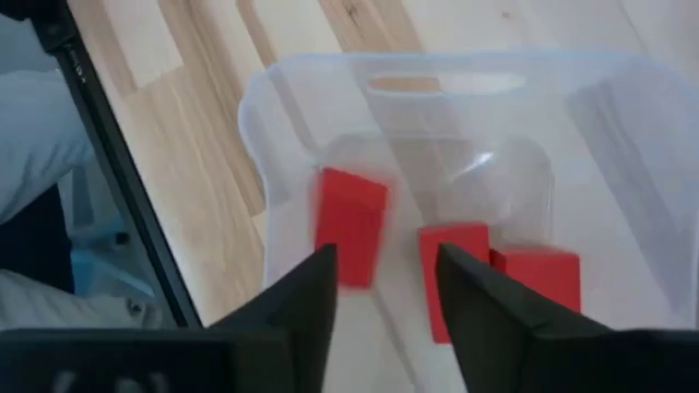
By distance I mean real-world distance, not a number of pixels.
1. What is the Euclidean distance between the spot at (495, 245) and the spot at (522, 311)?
Straight line: 0.121 m.
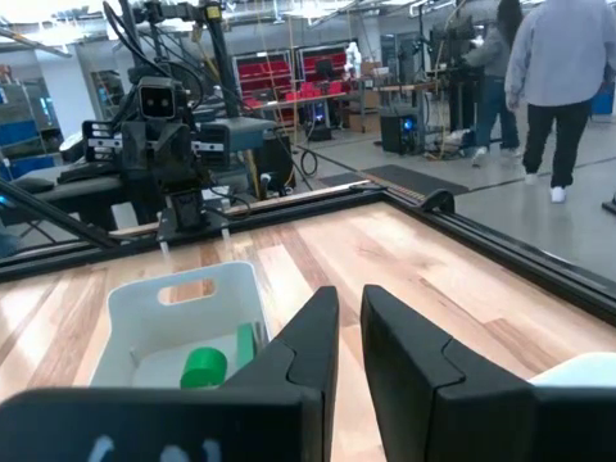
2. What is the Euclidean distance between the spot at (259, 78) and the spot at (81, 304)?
Straight line: 4.126 m.
